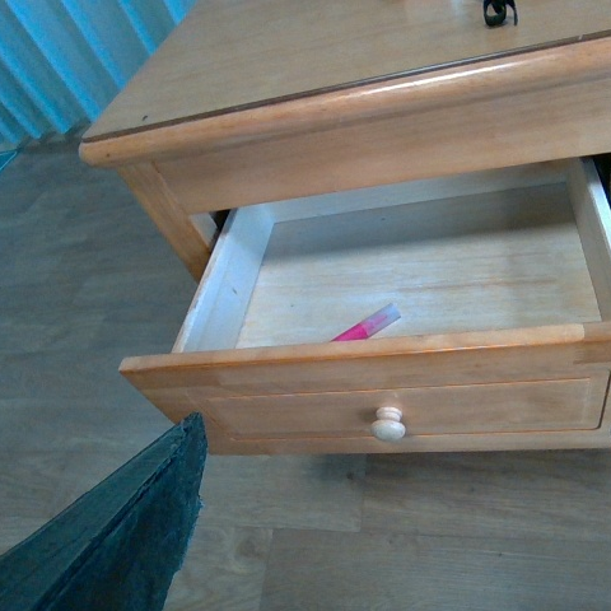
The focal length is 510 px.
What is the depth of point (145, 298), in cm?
105.5
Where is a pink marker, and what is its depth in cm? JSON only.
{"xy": [388, 315], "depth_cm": 46.4}
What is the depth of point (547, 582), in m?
0.55
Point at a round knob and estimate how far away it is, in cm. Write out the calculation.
Location: (388, 429)
Edges: (388, 407), (388, 441)
Apparent size = 441 - 407 = 34 px
Real size ~ 2.2 cm
Distance from the camera = focal length * real size / apparent size = 510 * 2.2 / 34 = 33.0 cm
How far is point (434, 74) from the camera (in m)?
0.34
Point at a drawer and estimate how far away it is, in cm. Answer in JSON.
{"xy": [523, 344], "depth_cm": 28.9}
